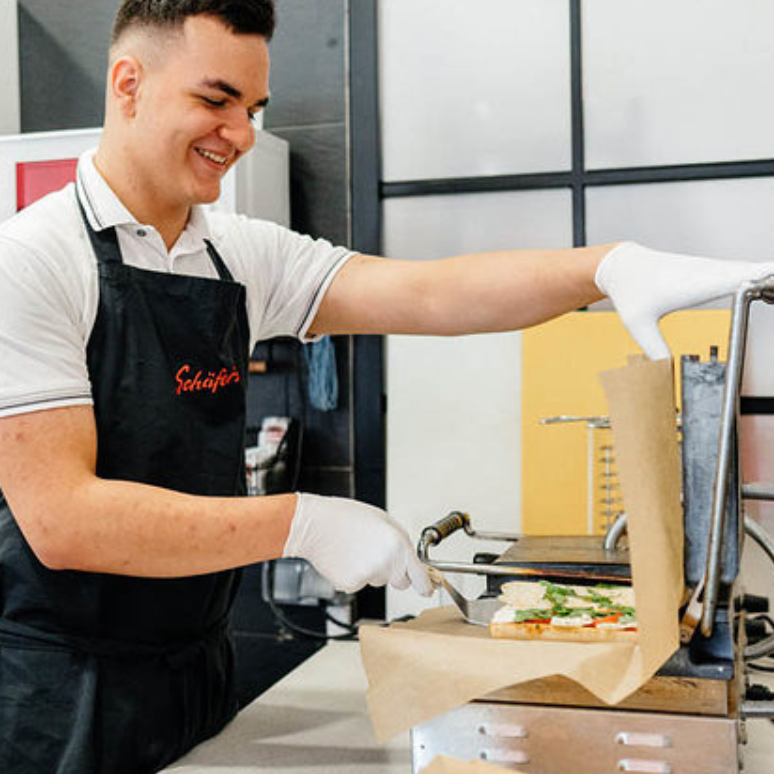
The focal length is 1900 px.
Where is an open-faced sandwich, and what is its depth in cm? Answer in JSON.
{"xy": [564, 611], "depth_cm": 216.6}
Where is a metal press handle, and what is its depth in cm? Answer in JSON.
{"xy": [729, 412], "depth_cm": 195.7}
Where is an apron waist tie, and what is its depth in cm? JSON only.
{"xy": [85, 643], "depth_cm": 239.8}
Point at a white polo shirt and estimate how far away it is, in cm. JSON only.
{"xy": [62, 290], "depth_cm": 241.3}
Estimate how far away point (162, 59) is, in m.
2.516
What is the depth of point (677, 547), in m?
2.015
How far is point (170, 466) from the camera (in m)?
2.470
